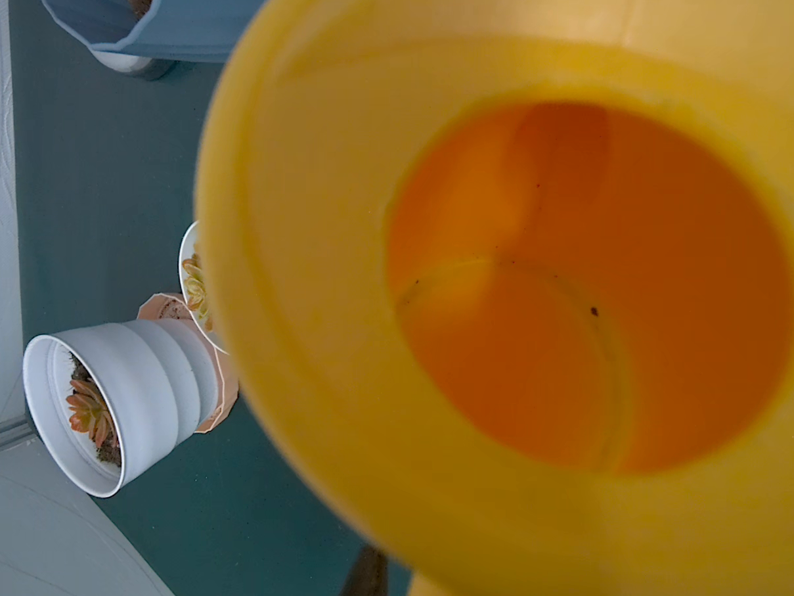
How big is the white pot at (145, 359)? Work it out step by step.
Physical size ≈ 11.5 cm
Opposite edges: (110, 323), (137, 476)
Apparent size = √((137 − 110)² + (476 − 323)²) = 155 px
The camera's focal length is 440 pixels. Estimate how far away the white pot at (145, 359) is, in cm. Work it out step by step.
Depth = focal length × physical size / apparent size = 440 × 11.5 / 155 = 32.6 cm
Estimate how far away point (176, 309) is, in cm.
42.3
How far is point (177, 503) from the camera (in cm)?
54.9
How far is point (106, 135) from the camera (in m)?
0.435
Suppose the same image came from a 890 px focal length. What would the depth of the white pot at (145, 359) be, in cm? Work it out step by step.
Depth = focal length × physical size / apparent size = 890 × 11.5 / 155 = 66.0 cm
